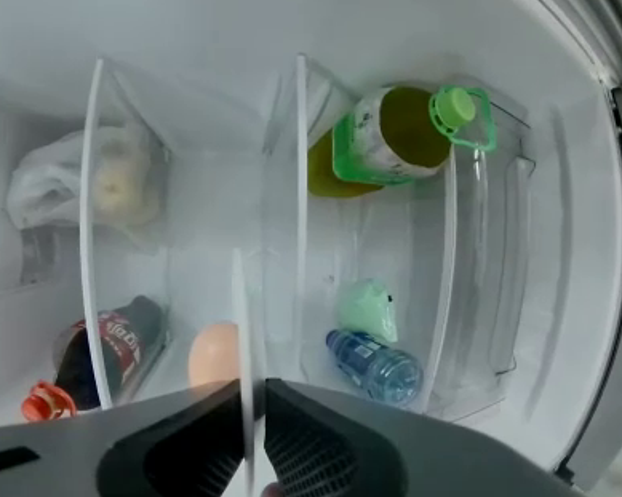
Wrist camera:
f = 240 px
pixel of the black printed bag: Can't see any black printed bag.
